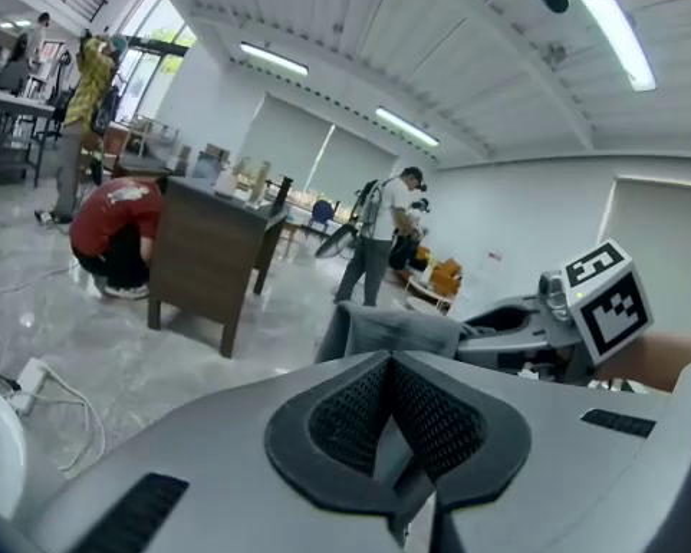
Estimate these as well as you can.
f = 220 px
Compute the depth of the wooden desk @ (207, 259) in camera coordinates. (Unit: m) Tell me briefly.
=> Depth: 0.88 metres.
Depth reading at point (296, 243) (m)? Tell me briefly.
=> About 3.63 metres.
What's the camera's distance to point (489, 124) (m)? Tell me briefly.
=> Maybe 2.23 metres.
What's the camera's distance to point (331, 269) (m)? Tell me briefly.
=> Looks like 3.08 metres.
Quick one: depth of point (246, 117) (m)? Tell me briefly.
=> About 4.02 metres from the camera.
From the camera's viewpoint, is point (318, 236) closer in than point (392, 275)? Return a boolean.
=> False
